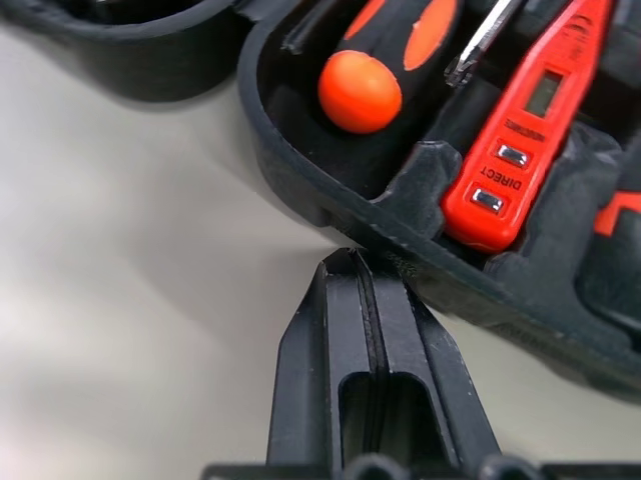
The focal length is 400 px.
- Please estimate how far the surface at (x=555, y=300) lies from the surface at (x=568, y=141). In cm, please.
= 4.7
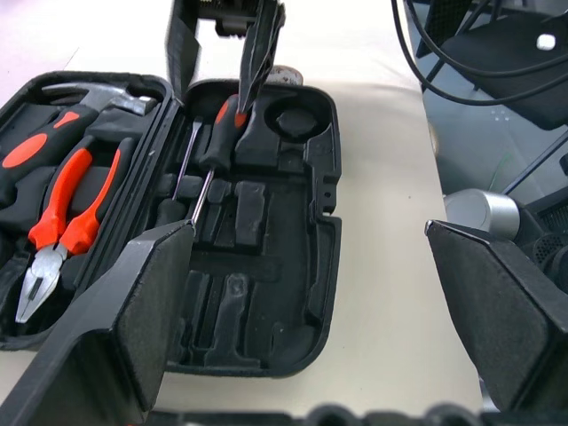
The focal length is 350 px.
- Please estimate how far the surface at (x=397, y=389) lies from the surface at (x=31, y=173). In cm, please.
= 29.0
